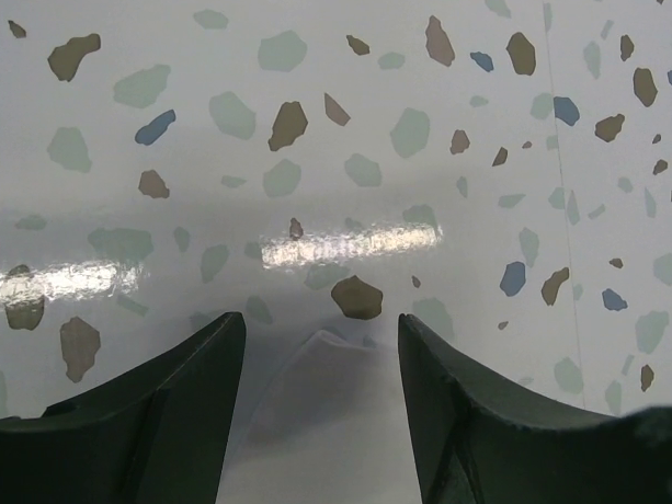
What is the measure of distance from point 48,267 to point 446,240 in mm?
144

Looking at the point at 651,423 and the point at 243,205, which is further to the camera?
the point at 243,205

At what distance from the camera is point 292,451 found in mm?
158

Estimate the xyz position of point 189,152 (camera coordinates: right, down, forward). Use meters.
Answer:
(-0.052, -0.035, 0.151)

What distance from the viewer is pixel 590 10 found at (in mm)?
196

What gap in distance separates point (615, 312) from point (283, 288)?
157mm

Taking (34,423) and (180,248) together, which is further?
(180,248)

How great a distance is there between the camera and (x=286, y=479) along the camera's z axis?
15.8 cm

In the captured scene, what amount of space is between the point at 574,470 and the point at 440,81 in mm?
162

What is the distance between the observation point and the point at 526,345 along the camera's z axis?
0.606ft

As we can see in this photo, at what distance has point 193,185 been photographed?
151 millimetres

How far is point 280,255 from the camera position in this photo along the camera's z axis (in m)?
0.158

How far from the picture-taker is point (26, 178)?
0.138 metres

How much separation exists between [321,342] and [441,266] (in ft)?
0.189

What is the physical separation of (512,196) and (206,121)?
129 millimetres

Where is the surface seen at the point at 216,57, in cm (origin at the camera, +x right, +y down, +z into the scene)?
(-4.3, -7.0, 15.3)

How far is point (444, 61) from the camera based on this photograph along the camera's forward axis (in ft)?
0.579

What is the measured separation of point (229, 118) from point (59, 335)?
9.3 centimetres

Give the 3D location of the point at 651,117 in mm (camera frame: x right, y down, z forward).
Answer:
(155, -66, 204)

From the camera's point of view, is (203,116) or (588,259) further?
(588,259)

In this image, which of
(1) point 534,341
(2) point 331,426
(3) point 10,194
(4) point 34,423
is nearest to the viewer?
(4) point 34,423

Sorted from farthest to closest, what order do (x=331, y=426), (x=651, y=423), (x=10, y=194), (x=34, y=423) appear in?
(x=331, y=426) > (x=10, y=194) > (x=34, y=423) > (x=651, y=423)

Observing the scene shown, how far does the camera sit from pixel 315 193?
16.2 cm
